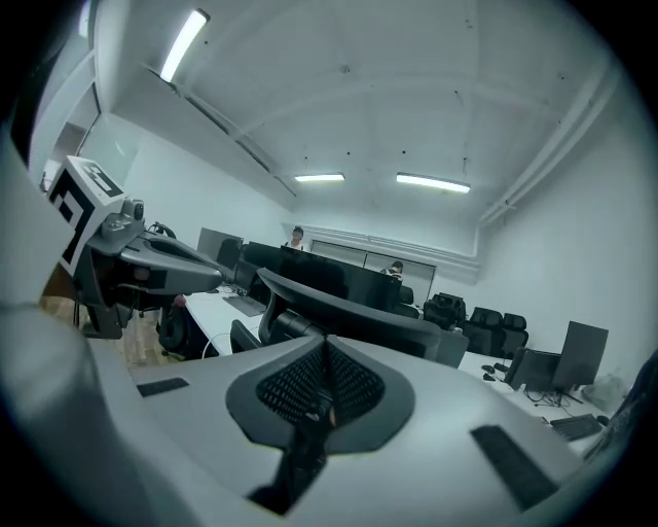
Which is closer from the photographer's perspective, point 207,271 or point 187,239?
point 207,271

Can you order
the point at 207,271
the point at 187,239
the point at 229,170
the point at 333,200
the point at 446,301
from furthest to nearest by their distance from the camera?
the point at 333,200
the point at 229,170
the point at 187,239
the point at 446,301
the point at 207,271

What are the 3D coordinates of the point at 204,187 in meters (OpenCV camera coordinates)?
(-2.668, -1.545, 2.572)

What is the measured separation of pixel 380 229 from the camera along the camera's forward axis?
3.74 meters

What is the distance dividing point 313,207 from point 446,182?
3634 millimetres

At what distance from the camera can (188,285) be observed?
0.12 m

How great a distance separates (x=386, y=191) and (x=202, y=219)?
433.8cm

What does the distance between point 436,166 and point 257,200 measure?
4.24 metres

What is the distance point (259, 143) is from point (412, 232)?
4202 millimetres

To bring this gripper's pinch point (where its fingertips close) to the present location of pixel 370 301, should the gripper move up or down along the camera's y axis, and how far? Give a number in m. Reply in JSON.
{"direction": "down", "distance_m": 0.143}

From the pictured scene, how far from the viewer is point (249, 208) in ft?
11.97

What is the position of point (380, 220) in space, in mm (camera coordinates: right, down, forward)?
(1275, -1009, 3735)

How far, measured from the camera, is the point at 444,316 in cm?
213.1

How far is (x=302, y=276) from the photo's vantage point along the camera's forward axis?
0.73 meters

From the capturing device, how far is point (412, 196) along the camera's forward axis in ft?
11.03

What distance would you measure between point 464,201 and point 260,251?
4.17 metres

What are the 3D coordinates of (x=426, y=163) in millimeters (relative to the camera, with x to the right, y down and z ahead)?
(1799, -1834, 2359)

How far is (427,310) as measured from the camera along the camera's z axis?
2.29 m

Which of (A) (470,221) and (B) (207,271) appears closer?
(B) (207,271)

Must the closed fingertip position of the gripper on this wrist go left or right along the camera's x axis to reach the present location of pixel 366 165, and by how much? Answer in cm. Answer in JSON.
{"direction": "right", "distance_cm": 79.2}

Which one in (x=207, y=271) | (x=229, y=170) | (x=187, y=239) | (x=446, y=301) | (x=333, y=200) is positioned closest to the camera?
(x=207, y=271)

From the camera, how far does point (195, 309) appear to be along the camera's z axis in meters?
0.73

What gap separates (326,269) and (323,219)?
13.017 feet

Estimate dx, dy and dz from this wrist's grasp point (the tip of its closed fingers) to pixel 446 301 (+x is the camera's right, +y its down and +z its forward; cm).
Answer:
(186.6, 58.9, 199.3)

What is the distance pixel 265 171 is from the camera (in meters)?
3.81

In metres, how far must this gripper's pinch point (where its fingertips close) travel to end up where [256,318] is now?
0.95

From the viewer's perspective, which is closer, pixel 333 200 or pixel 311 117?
pixel 311 117
